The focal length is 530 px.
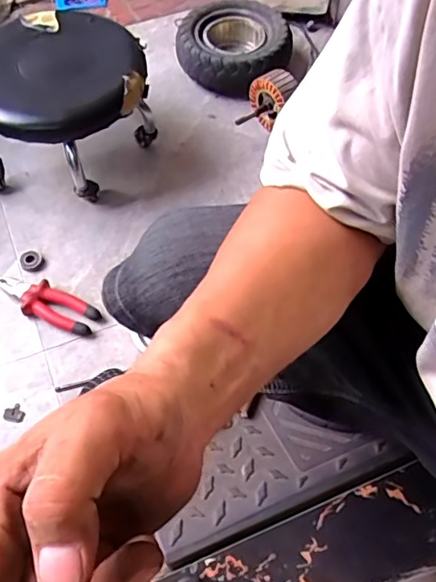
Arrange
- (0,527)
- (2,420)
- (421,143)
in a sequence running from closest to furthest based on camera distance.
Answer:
(0,527)
(421,143)
(2,420)

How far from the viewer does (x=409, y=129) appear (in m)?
0.29

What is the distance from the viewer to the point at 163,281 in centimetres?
44.3

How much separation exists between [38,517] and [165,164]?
96.0 cm

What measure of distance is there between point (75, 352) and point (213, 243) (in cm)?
49.1

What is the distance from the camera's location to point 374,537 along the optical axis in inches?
25.83

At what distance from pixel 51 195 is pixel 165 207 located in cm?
23.1

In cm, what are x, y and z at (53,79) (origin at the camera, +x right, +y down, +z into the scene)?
(-28.4, -36.3, 91.2)

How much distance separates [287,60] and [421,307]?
93.8 centimetres

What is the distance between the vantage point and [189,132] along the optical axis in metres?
1.12

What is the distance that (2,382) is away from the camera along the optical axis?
2.720 ft

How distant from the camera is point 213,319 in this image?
29.7cm

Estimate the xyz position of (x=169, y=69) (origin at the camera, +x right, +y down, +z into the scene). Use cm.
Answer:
(-11.1, -50.6, 122.3)

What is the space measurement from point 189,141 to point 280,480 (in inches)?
27.99

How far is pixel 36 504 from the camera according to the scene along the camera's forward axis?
0.18 m

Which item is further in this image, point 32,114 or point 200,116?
point 200,116

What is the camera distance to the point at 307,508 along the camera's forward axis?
2.186ft

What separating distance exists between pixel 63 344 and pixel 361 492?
505 millimetres

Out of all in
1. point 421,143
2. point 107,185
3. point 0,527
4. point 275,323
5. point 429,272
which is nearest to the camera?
point 0,527

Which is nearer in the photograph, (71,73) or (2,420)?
(2,420)

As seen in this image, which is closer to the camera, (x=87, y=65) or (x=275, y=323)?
(x=275, y=323)

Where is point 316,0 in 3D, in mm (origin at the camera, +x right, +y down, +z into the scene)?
(253, -747, 1391)

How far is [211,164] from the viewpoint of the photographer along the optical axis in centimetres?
108.5
